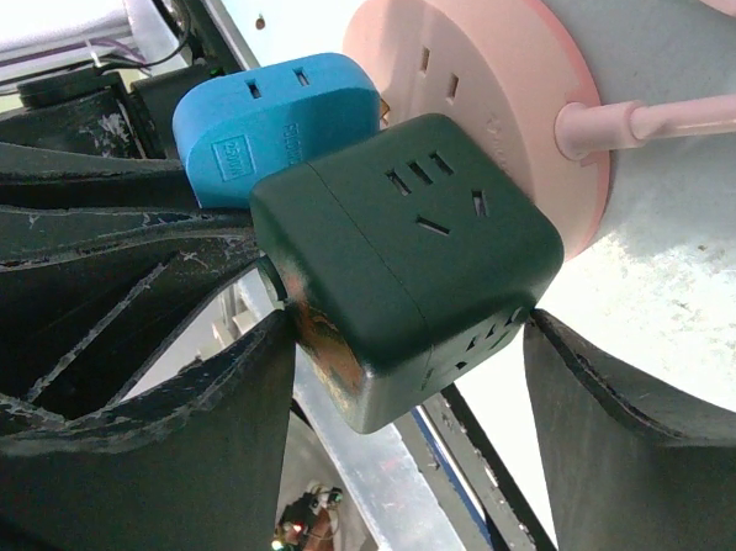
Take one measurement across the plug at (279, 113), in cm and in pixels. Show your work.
True span ~ 5.2 cm
Endpoints: (185, 167), (359, 68)
Apparent span = sqrt((359 - 185)**2 + (167 - 68)**2) = 200 px
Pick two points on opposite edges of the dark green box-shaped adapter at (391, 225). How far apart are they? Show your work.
True span ~ 6.2 cm
Endpoints: (346, 149), (474, 365)
Apparent span = sqrt((474 - 346)**2 + (365 - 149)**2) = 251 px
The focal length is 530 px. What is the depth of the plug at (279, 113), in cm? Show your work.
Depth = focal length * true span / apparent span = 530 * 5.2 / 200 = 13.8 cm
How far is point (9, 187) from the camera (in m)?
0.112
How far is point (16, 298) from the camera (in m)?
0.112
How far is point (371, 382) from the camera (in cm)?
10.7
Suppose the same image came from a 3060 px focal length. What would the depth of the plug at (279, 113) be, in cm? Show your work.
Depth = focal length * true span / apparent span = 3060 * 5.2 / 200 = 79.6 cm
